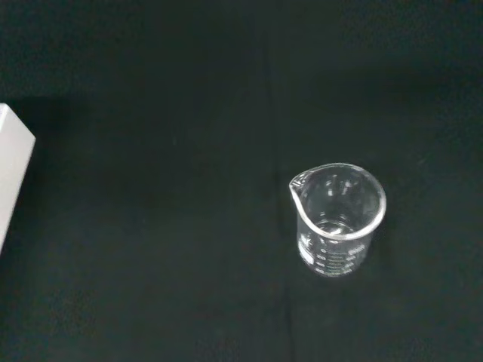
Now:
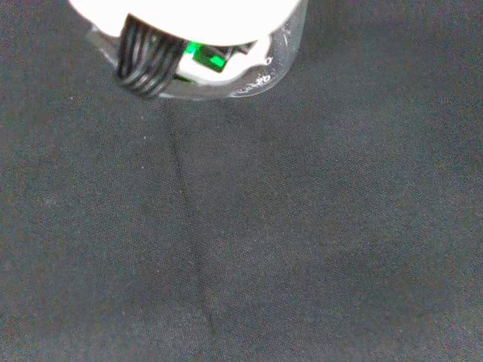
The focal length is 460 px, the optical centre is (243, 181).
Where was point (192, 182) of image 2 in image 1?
[296, 329]
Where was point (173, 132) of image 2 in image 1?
[288, 296]
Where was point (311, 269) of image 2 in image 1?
out of view
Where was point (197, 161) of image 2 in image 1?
[301, 316]
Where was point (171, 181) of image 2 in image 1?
[285, 326]
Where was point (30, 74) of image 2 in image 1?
[215, 251]
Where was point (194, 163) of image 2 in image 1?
[299, 317]
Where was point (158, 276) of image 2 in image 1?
out of view
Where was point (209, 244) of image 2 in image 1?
out of view
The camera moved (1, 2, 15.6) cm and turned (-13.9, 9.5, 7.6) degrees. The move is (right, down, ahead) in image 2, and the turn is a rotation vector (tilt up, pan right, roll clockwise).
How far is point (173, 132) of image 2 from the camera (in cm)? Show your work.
Match in image 1: (288, 296)
Lens distortion: small
With the camera's turn undone = (288, 296) rotated by (13.9, -9.5, -7.6) degrees = (218, 180)
Parallax in y = 180 − 132 = 48 px
Pixels from centre = 180 − 181 = -1 px
Depth = (focal length × move down − pixels from centre × move ahead) ÷ parallax = (460 × 2 − (-1) × 15.6) ÷ 48 = (920 − (-15.6)) ÷ 48 = 935.6 ÷ 48 = 19.5 cm
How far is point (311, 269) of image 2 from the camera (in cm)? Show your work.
Match in image 1: out of view, so can't triangulate
Estimated depth ≈ 17.6 cm
